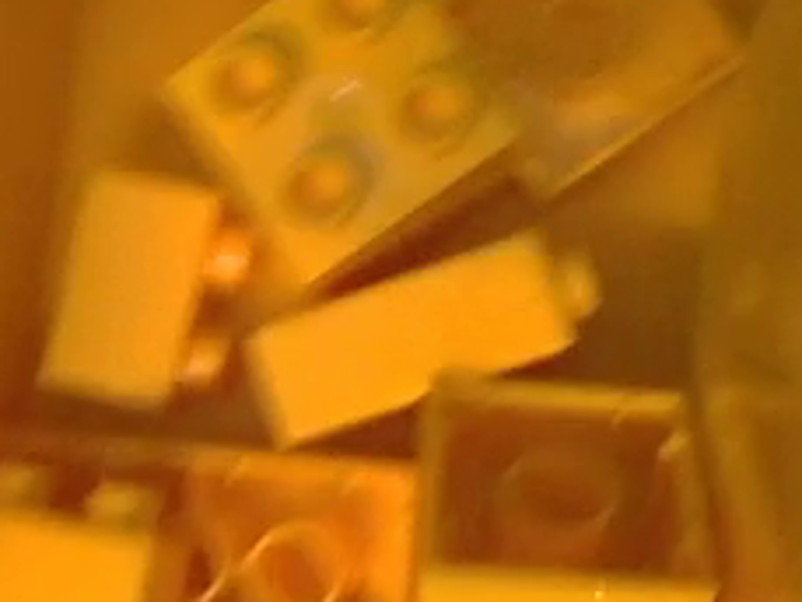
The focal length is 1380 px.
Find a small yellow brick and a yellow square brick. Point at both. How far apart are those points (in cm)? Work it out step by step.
Small yellow brick: at (344, 362), depth ≈ 17.5 cm
Yellow square brick: at (344, 110), depth ≈ 16.6 cm
Offset in the image plane ≈ 3.0 cm
Depth offset = 17.5 − 16.6 = 0.9 cm
Distance = √(offset in the image plane² + depth offset²) = √(3.0² + 0.9²) = 3.1 cm
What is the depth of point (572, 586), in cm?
15.1
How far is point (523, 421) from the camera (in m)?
0.168
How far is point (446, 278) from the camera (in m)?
0.172
